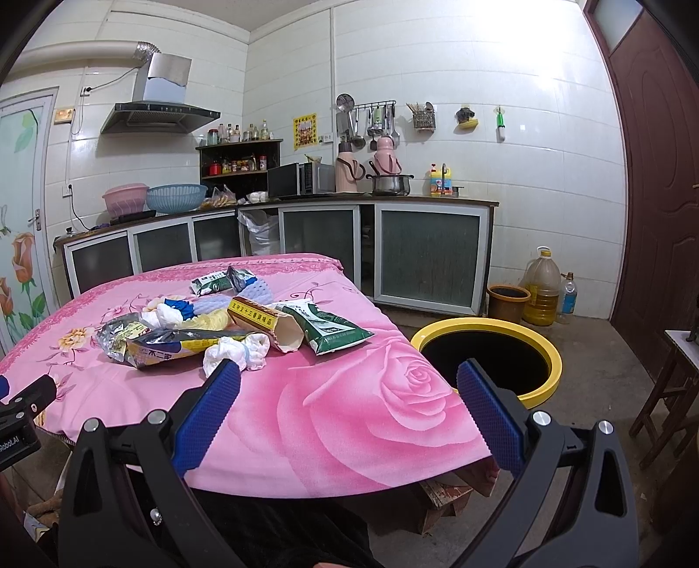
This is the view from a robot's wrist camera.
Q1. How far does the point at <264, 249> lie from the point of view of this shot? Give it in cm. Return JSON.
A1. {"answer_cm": 197}

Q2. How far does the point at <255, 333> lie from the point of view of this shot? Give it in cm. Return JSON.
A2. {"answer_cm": 31}

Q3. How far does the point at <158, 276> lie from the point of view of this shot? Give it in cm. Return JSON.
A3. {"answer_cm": 69}

